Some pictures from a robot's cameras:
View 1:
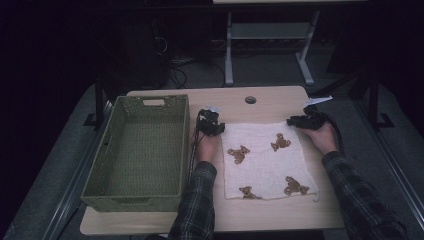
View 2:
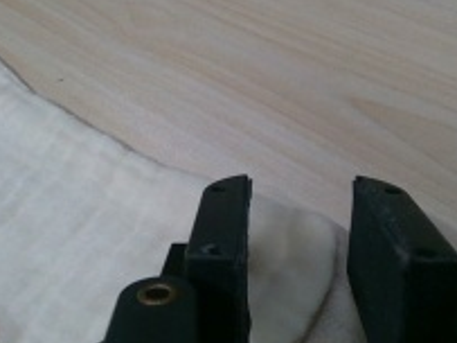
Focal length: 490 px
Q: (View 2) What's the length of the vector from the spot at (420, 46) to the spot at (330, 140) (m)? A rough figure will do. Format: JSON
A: {"result_m": 0.04}
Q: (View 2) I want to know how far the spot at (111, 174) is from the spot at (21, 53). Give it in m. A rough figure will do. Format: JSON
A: {"result_m": 0.06}
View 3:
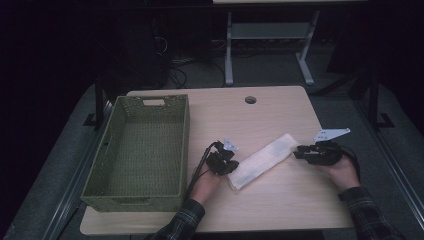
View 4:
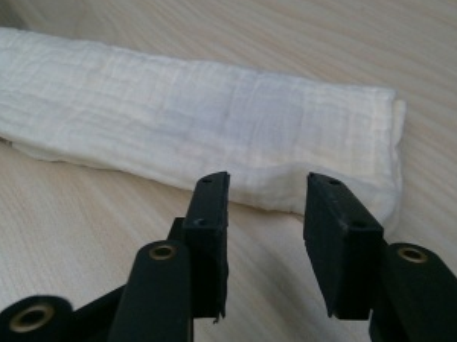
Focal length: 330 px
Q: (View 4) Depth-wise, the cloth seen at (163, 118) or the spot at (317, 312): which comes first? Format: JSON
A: {"result": "spot at (317, 312)"}
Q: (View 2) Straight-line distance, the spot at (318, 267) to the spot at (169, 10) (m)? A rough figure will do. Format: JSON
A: {"result_m": 0.10}
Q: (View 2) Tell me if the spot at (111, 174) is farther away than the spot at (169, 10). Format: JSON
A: {"result": false}
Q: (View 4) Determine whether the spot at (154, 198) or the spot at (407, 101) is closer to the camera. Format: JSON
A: {"result": "spot at (154, 198)"}
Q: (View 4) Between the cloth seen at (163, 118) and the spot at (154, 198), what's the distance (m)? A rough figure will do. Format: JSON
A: {"result_m": 0.04}
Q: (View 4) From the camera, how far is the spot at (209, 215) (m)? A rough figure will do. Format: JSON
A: {"result_m": 0.08}
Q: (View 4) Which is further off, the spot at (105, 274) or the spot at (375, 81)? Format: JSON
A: {"result": "spot at (375, 81)"}
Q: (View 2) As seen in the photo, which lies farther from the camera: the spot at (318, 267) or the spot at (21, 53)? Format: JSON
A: {"result": "spot at (21, 53)"}
